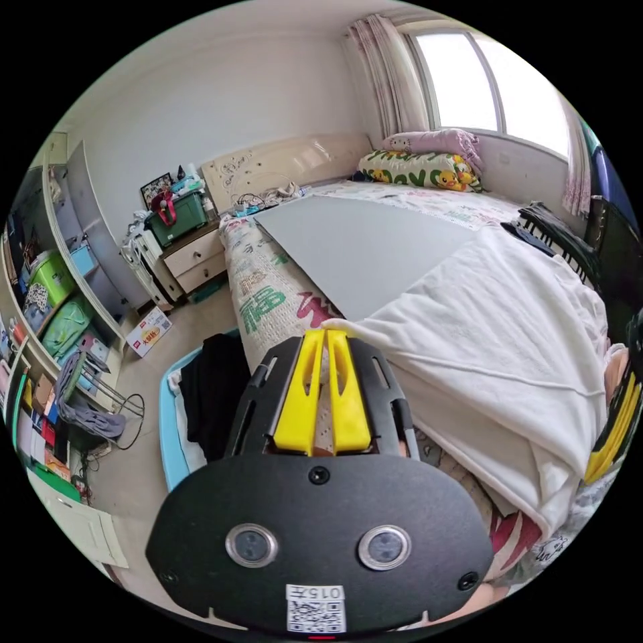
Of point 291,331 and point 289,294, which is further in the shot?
point 289,294

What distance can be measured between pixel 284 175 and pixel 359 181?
3.236ft

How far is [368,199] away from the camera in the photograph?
98.8cm

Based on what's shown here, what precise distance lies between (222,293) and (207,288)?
197 mm

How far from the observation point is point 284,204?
143.2 centimetres

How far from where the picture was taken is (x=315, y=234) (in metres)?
0.63

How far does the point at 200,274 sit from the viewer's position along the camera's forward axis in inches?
65.87

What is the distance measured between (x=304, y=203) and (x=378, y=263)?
116.7cm

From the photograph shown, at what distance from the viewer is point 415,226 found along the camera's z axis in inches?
21.24

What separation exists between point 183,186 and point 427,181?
8.003ft

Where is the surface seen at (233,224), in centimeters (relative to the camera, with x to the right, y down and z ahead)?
(-75.9, -87.6, 134.4)

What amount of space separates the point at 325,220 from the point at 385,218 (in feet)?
0.87

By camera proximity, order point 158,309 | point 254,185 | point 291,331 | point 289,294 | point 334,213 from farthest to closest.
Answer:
1. point 254,185
2. point 158,309
3. point 334,213
4. point 289,294
5. point 291,331

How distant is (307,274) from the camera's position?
0.47 m

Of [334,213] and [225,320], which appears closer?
[334,213]

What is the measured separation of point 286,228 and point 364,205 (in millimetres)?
430

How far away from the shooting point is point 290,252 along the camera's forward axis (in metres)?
0.55

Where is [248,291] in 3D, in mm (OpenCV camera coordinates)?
(-215, -104, 508)

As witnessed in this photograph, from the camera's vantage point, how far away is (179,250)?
1409mm

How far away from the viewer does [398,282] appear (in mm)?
342

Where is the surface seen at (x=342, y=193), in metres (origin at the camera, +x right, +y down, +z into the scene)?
(0.173, -1.174, 1.392)

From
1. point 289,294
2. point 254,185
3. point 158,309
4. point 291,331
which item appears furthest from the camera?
point 254,185
